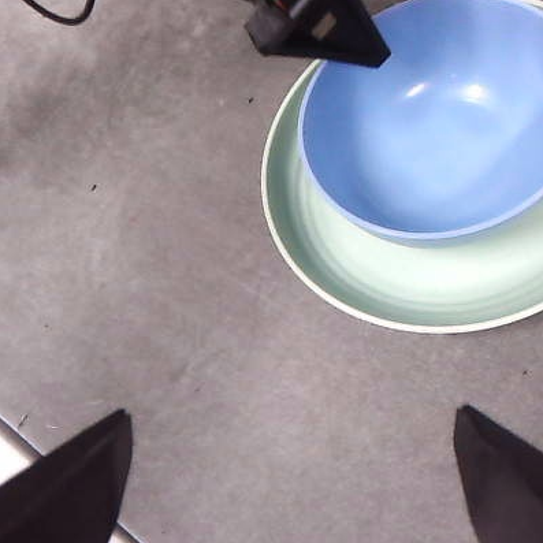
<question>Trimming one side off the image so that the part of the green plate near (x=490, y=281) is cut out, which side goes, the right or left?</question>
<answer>right</answer>
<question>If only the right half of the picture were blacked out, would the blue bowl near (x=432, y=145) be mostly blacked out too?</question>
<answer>yes</answer>
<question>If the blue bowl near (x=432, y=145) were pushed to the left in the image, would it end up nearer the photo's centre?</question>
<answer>yes</answer>
